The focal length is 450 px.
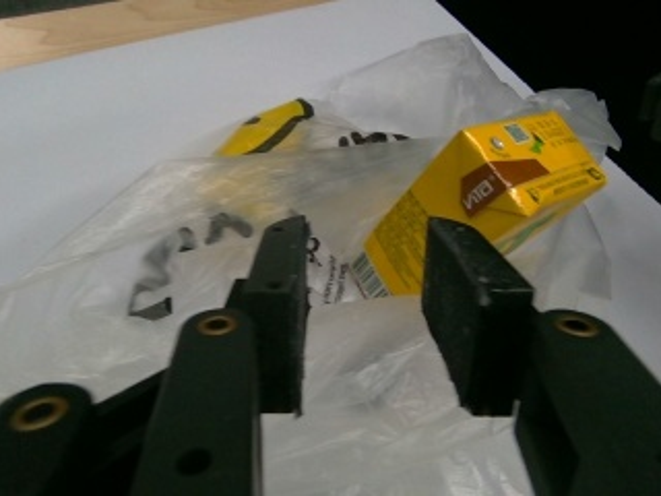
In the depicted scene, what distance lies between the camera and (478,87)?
0.957 ft

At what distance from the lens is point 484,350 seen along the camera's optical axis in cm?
7.6

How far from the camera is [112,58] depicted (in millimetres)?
264

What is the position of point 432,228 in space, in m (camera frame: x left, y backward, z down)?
(-0.023, -0.101, -0.004)

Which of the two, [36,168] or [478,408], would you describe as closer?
[478,408]

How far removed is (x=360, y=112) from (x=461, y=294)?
0.227 metres

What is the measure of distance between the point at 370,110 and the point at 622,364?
249 millimetres

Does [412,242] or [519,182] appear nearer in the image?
[519,182]

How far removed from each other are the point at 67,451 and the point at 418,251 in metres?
0.164

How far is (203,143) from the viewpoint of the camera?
25.5cm

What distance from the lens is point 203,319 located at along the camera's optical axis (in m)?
0.076

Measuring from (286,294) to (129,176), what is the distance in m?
0.183

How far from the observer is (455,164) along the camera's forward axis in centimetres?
17.0

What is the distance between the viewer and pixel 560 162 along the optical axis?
0.174m

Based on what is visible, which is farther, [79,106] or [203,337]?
[79,106]

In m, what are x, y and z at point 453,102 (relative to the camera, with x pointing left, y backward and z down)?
(-0.079, -0.288, -0.093)

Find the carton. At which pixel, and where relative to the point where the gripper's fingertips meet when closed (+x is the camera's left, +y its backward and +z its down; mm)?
[494,187], offset (-50, -48, -24)

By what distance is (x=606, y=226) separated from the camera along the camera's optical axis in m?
0.359
